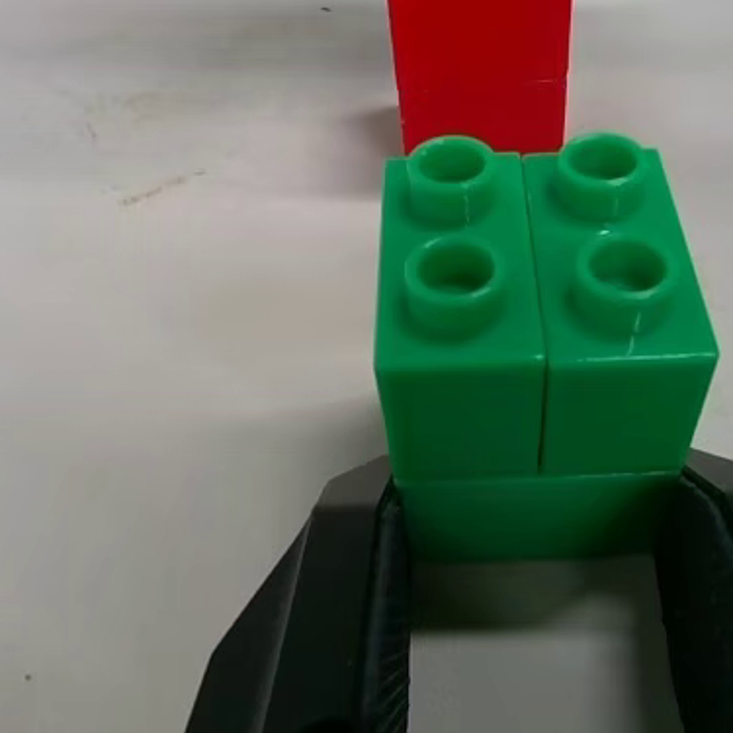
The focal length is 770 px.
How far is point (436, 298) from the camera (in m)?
0.075
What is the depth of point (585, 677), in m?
0.084
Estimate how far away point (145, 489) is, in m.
0.103
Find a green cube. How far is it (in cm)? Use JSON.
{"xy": [462, 350], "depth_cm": 7.6}
